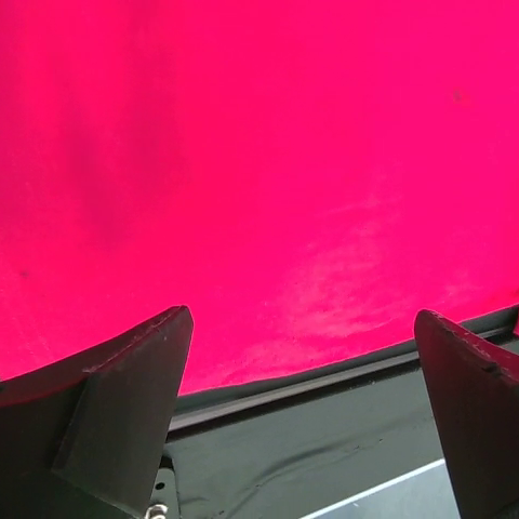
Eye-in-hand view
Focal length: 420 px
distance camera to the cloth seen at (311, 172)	0.240 m
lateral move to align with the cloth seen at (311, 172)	right 0.004 m
